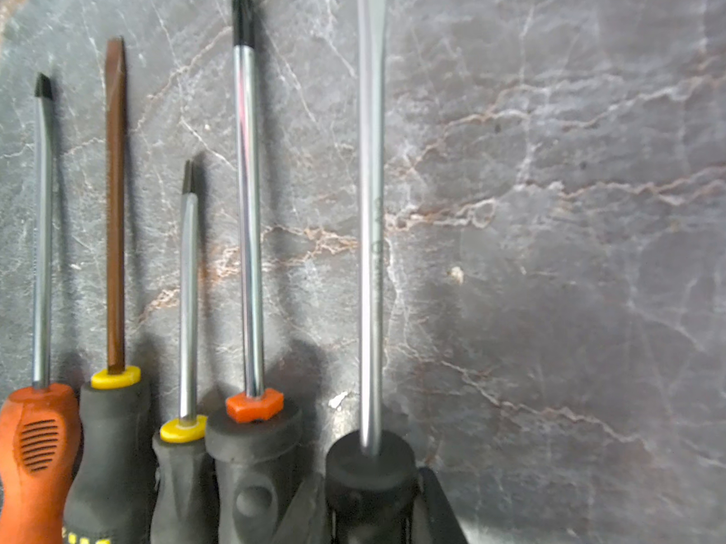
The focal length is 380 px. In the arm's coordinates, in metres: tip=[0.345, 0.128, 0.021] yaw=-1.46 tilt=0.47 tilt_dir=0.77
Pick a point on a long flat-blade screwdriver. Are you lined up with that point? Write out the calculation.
Long flat-blade screwdriver: at (37, 434)
Spot straight below the gripper: (369, 501)
Gap right in the image ≈ -0.116 m
Gap up in the image ≈ 0.002 m
Image right, in the arm's axes = (cos(yaw), sin(yaw)) = (cos(-1.46), sin(-1.46)) = (0.111, -0.994)
Image up, in the arm's axes = (-sin(yaw), cos(yaw)) = (0.994, 0.111)
Move = gap right × image right + gap up × image up = -0.116 × (0.111, -0.994) + 0.002 × (0.994, 0.111) = (-0.011, 0.116) m
Goal = tip + move = (0.345, 0.128) + (-0.011, 0.116) = (0.334, 0.244) m
Length of the move = √((-0.011)² + 0.116²) = 0.117 m
Lined up (within 0.02 m)? 0.117 ≥ 0.02, so no
